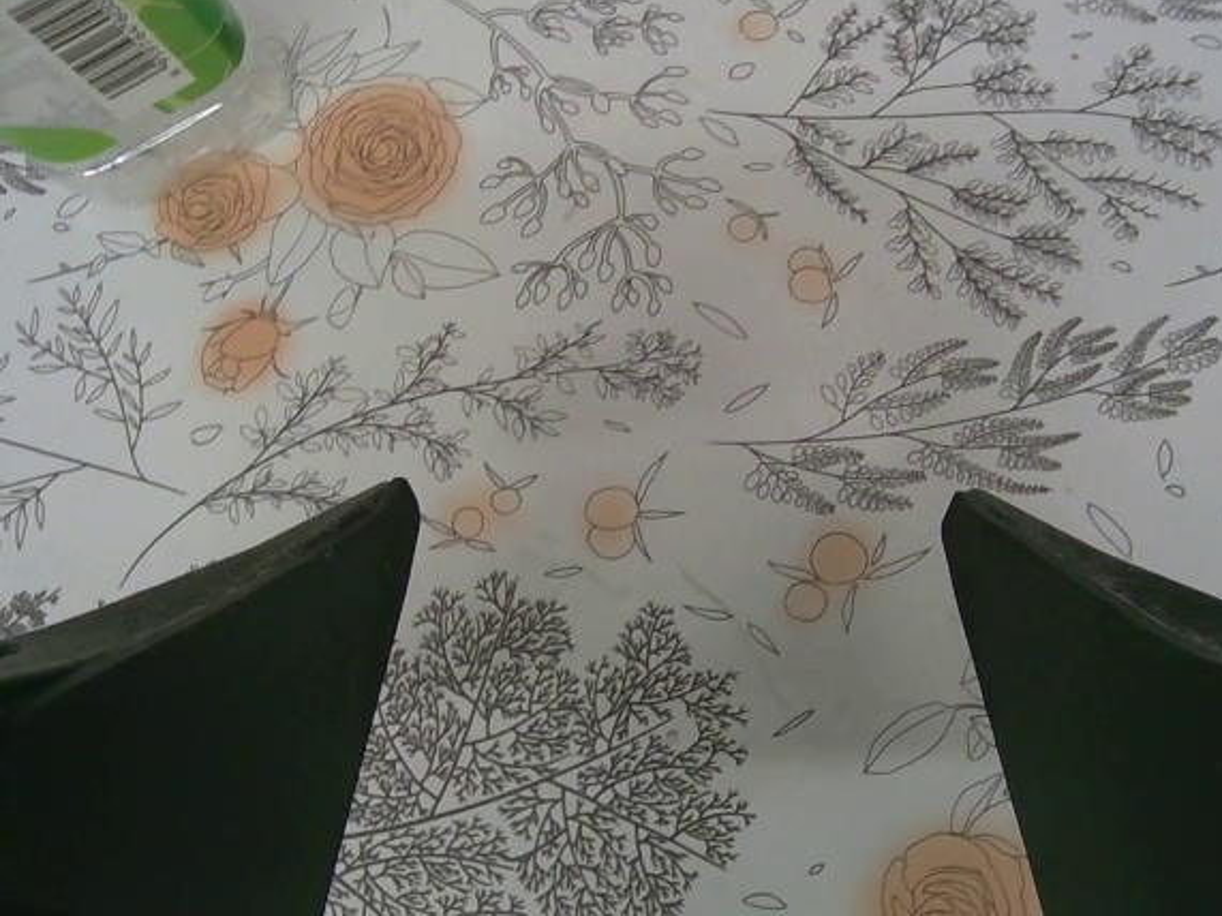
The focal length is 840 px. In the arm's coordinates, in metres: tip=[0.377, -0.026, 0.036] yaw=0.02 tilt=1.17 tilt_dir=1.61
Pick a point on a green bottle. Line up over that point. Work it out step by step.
Green bottle: pixel (108, 18)
Where the gripper would land: (688, 529)
Error right in the image ≈ -0.105 m
Error up in the image ≈ 0.087 m
Image right, in the arm's axes = (cos(yaw), sin(yaw)) = (cos(0.02), sin(0.02)) = (1.000, 0.020)
Image up, in the arm's axes = (-sin(yaw), cos(yaw)) = (-0.020, 1.000)
Move = error right * image right + error up * image up = -0.105 * (1.000, 0.020) + 0.087 * (-0.020, 1.000) = (-0.107, 0.085) m
Target = tip + move = (0.377, -0.026) + (-0.107, 0.085) = (0.270, 0.059) m
Distance to move = sqrt((-0.107)^2 + 0.085^2) = 0.137 m
Lined up already (within 0.02 m)? 0.137 >= 0.02, so no
